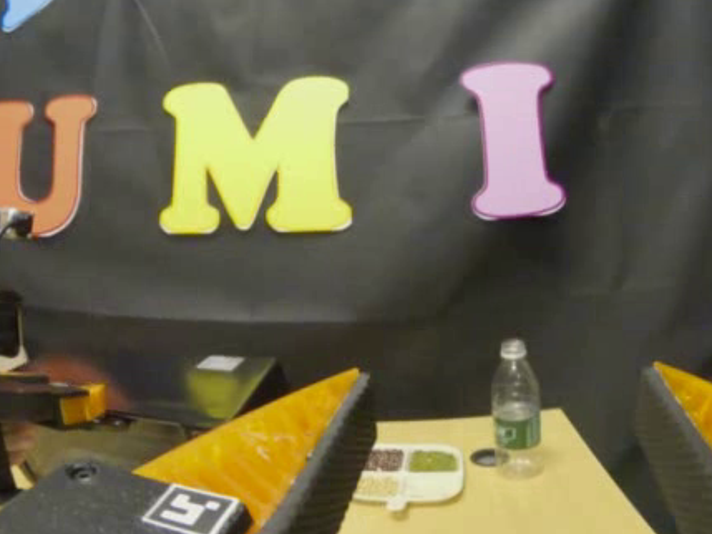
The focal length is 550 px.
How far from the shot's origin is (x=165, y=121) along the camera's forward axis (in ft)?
3.177

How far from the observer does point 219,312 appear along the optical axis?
98.1 cm

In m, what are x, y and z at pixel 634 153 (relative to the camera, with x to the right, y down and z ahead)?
(0.532, -0.238, 0.901)

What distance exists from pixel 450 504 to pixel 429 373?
0.378 m

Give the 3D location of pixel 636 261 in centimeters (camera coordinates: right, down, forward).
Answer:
(53.8, 0.3, 93.7)

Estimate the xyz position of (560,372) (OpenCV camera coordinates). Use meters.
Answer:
(0.385, 0.248, 0.981)

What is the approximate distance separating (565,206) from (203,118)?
0.719 meters

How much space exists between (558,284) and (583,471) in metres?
0.430

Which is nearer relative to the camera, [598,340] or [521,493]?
[521,493]

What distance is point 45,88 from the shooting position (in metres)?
0.954

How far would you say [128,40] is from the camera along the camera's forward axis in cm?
94.0

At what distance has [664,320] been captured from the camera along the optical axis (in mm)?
931

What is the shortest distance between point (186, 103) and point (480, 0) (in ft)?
2.023

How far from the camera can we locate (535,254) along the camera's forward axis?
0.949 m

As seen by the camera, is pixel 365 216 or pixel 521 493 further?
pixel 365 216

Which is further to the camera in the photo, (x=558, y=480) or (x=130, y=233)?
(x=130, y=233)

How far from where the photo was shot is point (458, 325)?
974mm

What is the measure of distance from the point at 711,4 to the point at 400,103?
707 millimetres

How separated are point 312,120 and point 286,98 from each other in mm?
72

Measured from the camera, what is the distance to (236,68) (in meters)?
0.953

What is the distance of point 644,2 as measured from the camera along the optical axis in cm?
83.3
